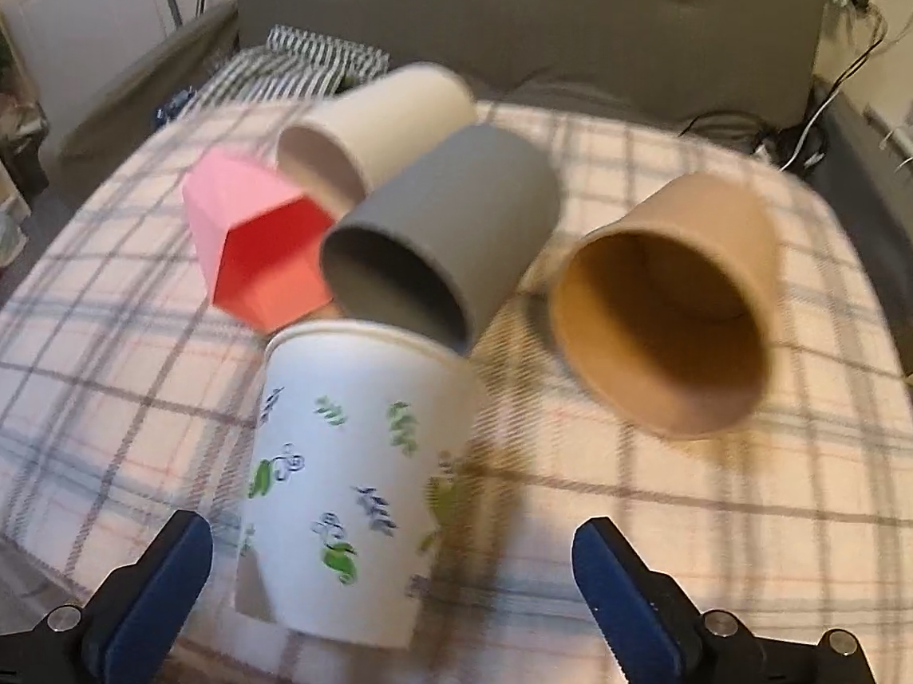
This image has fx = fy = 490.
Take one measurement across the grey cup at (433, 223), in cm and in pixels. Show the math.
Real size ≈ 6.3 cm
Edge pixels: (383, 185), (515, 287)
Size in pixels = sqrt((515 - 383)^2 + (287 - 185)^2) = 167 px
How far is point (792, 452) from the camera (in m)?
0.164
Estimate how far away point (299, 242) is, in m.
0.204
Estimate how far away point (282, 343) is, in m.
0.143
